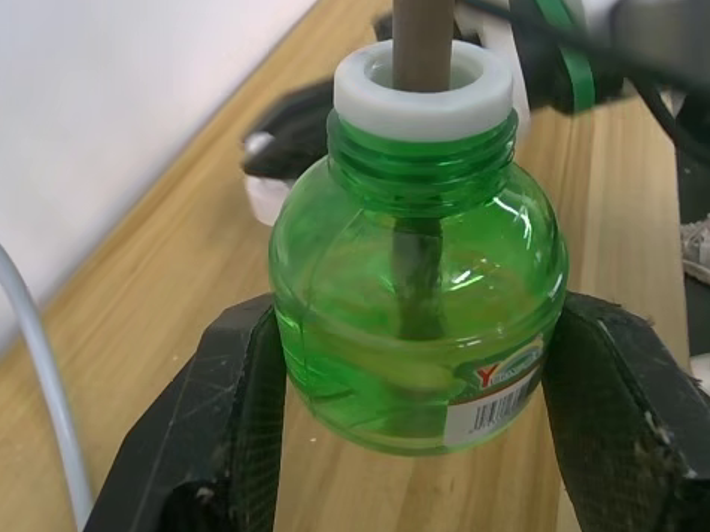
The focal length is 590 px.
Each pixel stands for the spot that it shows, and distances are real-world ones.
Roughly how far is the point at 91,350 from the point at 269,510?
0.211 metres

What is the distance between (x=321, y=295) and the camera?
0.075 metres

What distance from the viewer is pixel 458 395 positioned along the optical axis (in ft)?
0.253

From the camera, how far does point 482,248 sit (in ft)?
0.240

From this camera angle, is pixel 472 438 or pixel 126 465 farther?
pixel 472 438

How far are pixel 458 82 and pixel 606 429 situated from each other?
0.045 m

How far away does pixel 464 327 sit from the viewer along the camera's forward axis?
73mm

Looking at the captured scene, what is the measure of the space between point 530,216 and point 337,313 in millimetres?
28

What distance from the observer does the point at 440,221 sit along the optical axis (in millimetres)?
71

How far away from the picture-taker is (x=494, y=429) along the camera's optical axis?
0.086 metres

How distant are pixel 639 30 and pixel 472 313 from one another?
0.194 m

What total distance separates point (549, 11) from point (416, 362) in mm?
195

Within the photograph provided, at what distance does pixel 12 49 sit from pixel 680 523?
0.261m

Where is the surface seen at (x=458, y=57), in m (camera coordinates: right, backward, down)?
(0.013, -0.071, -0.025)

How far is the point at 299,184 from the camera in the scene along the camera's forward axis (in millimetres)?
86

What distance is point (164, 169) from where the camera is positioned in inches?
13.43

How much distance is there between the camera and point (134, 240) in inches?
12.21

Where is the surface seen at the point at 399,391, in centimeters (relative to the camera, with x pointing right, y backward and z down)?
(0.6, -7.7, 1.6)

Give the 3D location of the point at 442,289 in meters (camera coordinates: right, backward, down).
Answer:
(0.011, -0.072, 0.003)

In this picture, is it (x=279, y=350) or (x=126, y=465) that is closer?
(x=126, y=465)
